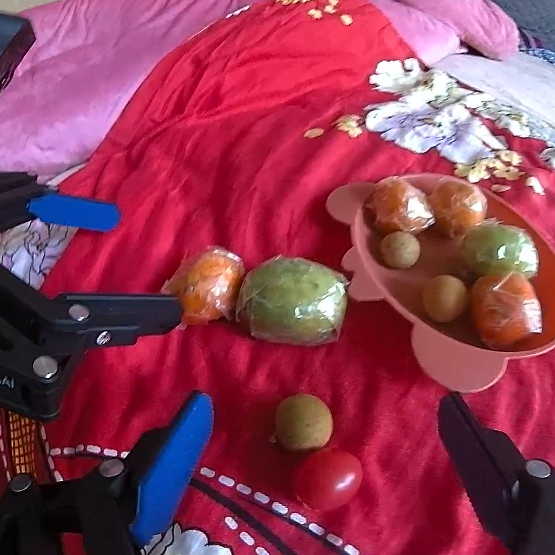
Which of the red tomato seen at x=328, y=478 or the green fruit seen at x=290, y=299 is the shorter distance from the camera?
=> the red tomato
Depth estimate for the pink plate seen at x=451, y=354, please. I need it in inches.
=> about 6.0 in
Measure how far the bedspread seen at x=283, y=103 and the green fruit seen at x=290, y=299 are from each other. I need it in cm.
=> about 29.7 cm
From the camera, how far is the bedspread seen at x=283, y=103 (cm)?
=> about 35.0 cm
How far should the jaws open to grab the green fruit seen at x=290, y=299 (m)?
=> about 0.052 m
